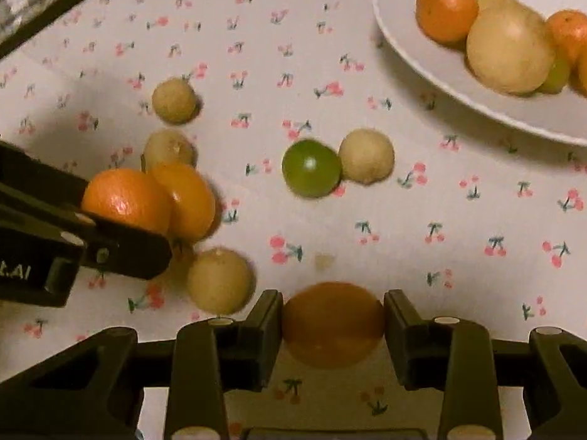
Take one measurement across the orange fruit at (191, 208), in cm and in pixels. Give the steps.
Physical size ≈ 3.7 cm
Edge pixels: (172, 162), (203, 238)
Apparent size = √((203 − 172)² + (238 − 162)²) = 82 px
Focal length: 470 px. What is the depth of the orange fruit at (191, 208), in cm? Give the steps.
Distance = focal length × physical size ÷ apparent size = 470 × 3.7 ÷ 82 = 21.2 cm
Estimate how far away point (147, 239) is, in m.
0.156
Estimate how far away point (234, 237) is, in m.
0.210
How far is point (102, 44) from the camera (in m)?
0.296
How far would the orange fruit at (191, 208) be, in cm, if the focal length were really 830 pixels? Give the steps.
Distance = focal length × physical size ÷ apparent size = 830 × 3.7 ÷ 82 = 37.5 cm
